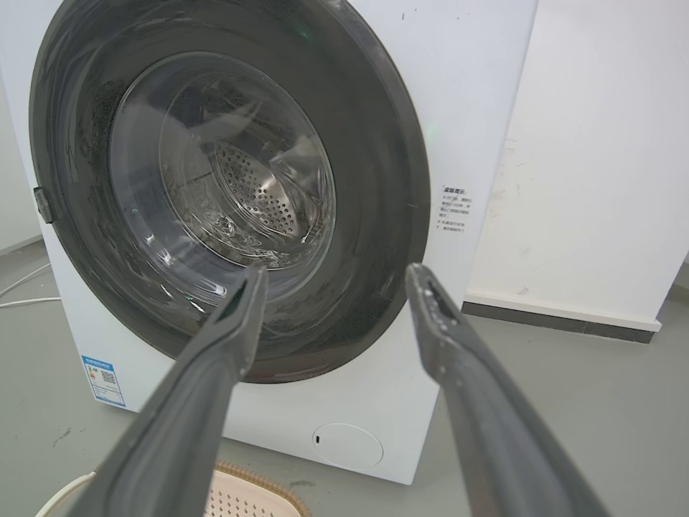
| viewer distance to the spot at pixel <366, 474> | 62.9 cm |
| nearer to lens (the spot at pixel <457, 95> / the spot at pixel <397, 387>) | the spot at pixel <457, 95> |
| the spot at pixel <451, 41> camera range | 31.9 cm |
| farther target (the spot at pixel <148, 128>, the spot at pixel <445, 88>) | the spot at pixel <148, 128> |
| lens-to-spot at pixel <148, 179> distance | 47.4 cm |
